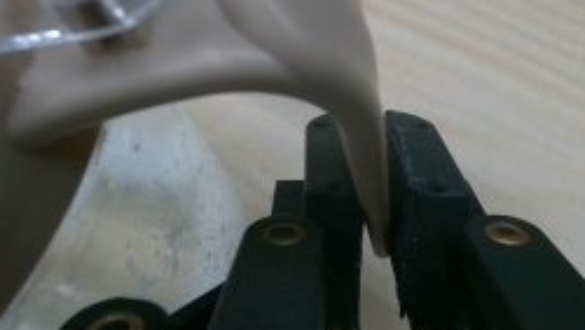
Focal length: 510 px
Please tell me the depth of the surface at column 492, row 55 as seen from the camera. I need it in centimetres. 14.8 cm
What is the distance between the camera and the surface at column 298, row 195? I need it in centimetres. 8.3 cm
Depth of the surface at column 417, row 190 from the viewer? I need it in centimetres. 7.2 cm
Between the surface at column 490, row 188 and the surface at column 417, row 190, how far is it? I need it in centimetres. 6.8 cm
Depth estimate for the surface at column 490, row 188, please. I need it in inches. 5.2 in
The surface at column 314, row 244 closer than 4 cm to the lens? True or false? false
